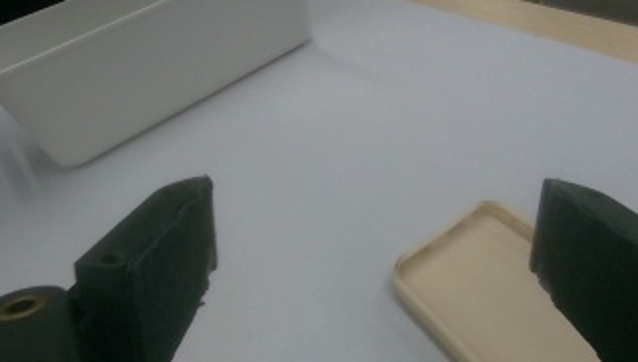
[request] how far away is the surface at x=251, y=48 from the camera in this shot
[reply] 40cm from the camera.
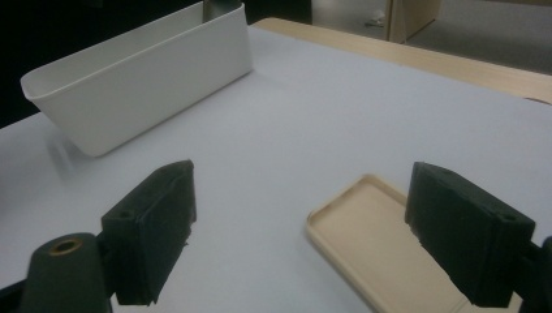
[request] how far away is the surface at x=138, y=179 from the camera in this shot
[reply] 31cm from the camera.
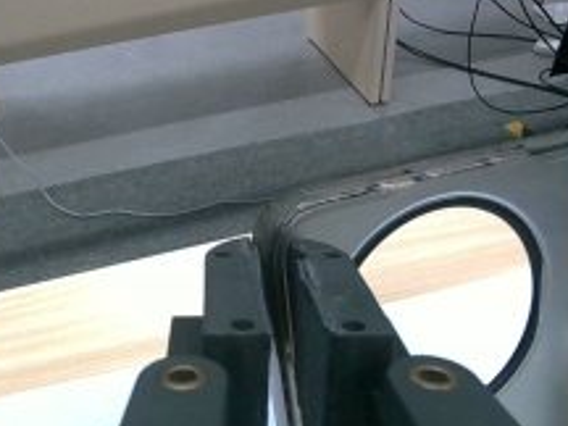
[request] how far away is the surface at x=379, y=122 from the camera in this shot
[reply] 171cm from the camera.
